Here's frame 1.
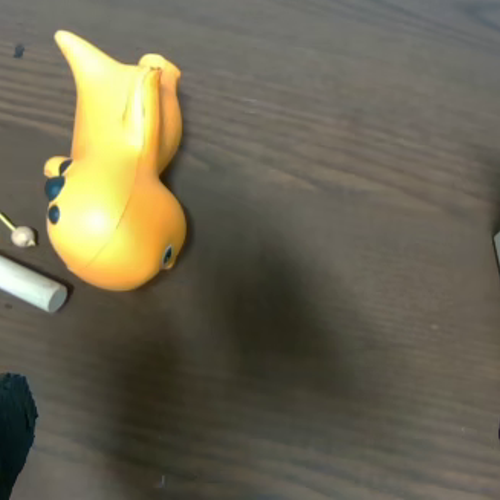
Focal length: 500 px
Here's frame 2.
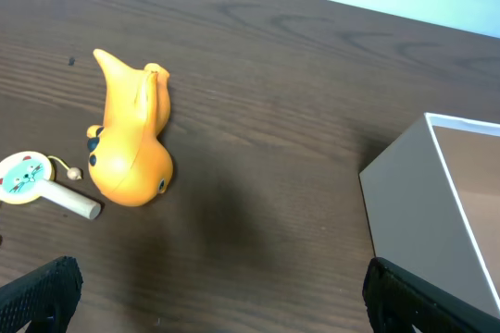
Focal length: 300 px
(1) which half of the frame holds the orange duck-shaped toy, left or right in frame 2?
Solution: Left.
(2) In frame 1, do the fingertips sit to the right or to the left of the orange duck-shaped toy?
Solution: Right.
